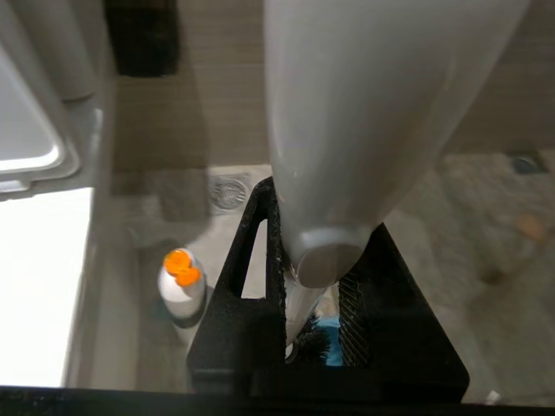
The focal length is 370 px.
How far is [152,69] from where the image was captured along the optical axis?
1.930ft

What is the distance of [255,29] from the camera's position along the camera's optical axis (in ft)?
1.905

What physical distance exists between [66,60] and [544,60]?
2.708 feet

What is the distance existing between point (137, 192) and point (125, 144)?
109mm

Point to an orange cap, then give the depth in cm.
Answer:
(181, 280), 43.1 cm

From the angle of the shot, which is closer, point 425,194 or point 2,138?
point 2,138

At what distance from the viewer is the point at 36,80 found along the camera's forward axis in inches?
9.10

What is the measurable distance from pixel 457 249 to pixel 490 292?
104 millimetres

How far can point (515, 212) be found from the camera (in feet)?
2.852

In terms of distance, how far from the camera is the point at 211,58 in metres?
0.604

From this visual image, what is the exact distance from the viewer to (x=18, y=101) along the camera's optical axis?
233mm

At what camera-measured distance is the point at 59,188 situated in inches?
12.14

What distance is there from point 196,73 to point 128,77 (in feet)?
0.361

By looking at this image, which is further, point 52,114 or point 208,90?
point 208,90

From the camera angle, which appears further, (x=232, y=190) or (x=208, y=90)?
(x=232, y=190)

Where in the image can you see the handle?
(363, 115)

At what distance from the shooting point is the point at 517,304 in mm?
743

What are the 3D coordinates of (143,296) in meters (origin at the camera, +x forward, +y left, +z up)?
(0.683, 0.248, -0.164)

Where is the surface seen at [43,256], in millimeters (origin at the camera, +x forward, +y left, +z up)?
(283, 181, -37)
